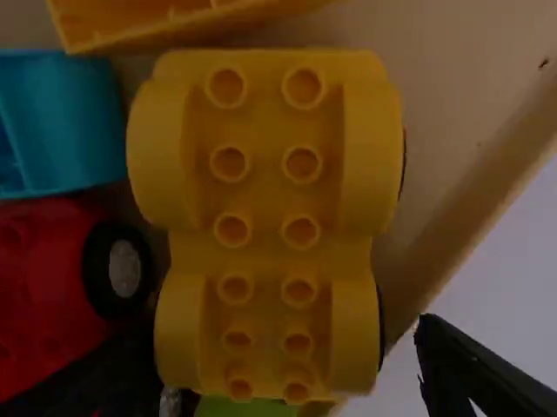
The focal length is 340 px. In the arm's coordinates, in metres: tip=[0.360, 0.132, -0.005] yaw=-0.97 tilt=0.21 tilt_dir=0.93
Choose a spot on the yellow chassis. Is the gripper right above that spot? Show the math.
Yellow chassis: at (269, 253)
Going straight down, the gripper lands at: (287, 334)
Offset right in the picture ≈ -0.004 m
Offset up in the picture ≈ 0.028 m
Picture right, in the arm's axes = (cos(yaw), sin(yaw)) = (cos(-0.97), sin(-0.97)) = (0.565, -0.825)
Picture up, in the arm's axes = (-sin(yaw), cos(yaw)) = (0.825, 0.565)
Move = offset right · picture right + offset up · picture up = -0.004 · (0.565, -0.825) + 0.028 · (0.825, 0.565) = (0.021, 0.019) m
New position = tip + move = (0.360, 0.132) + (0.021, 0.019) = (0.381, 0.151) m
Distance to move = √(0.021² + 0.019²) = 0.028 m
Lined up (within 0.02 m)? 0.028 ≥ 0.02, so no
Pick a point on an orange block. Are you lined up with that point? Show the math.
Orange block: at (174, 18)
Going straight down, the gripper lands at: (287, 334)
Offset right in the picture ≈ -0.023 m
Offset up in the picture ≈ 0.079 m
Picture right, in the arm's axes = (cos(yaw), sin(yaw)) = (cos(-0.97), sin(-0.97)) = (0.565, -0.825)
Picture up, in the arm's axes = (-sin(yaw), cos(yaw)) = (0.825, 0.565)
Move = offset right · picture right + offset up · picture up = -0.023 · (0.565, -0.825) + 0.079 · (0.825, 0.565) = (0.052, 0.064) m
New position = tip + move = (0.360, 0.132) + (0.052, 0.064) = (0.412, 0.196) m
Distance to move = √(0.052² + 0.064²) = 0.082 m
Lined up (within 0.02 m)? 0.082 ≥ 0.02, so no
